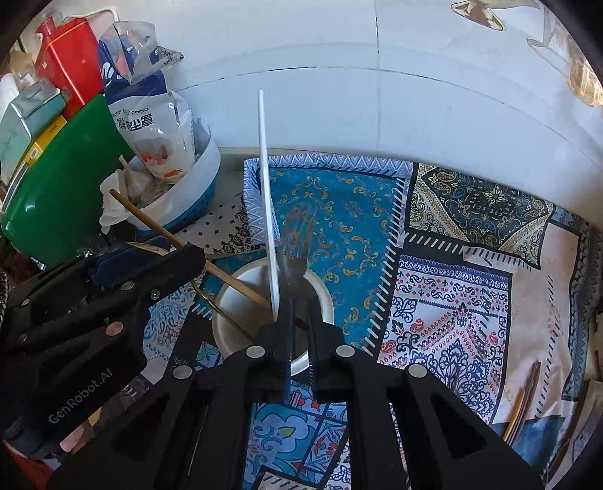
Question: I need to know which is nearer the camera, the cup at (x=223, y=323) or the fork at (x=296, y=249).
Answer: the cup

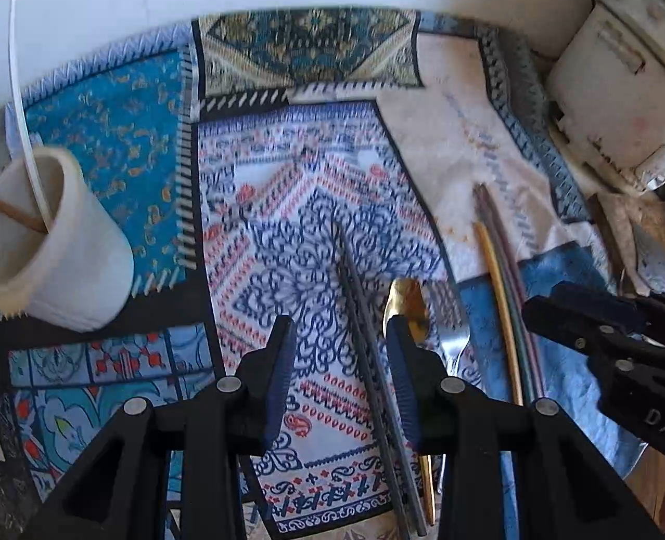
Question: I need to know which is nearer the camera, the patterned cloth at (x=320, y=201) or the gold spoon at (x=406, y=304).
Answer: the gold spoon

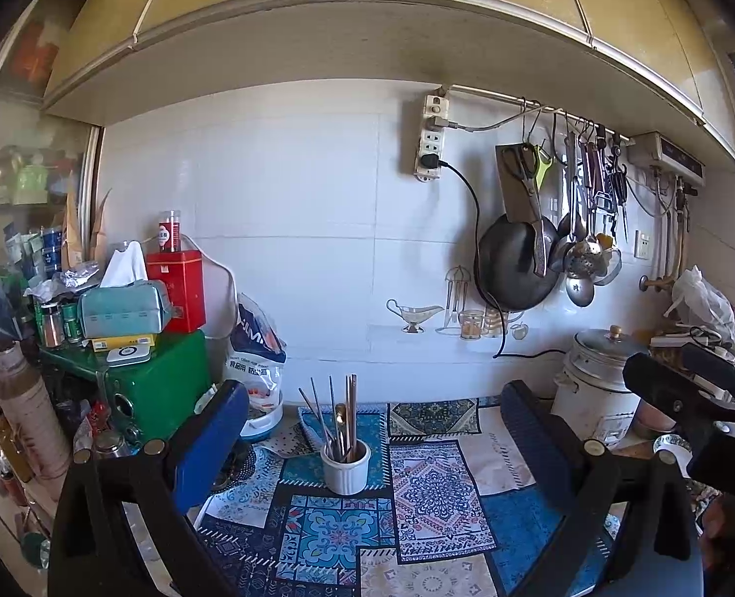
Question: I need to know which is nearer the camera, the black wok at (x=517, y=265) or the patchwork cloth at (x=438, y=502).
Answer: the patchwork cloth

